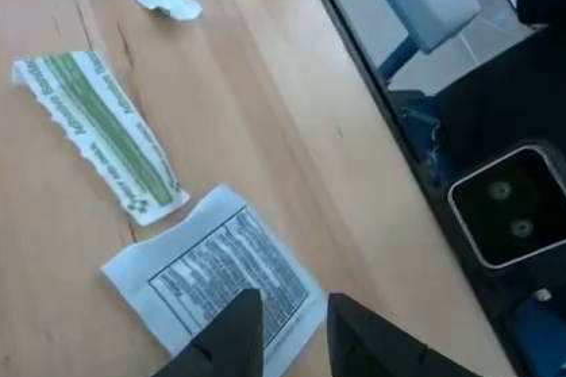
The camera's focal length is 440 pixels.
At full length, the white printed paper packet at (69, 79) measures close to 6 cm.
The z-distance from the camera to the white printed paper packet at (69, 79) is 12 cm.
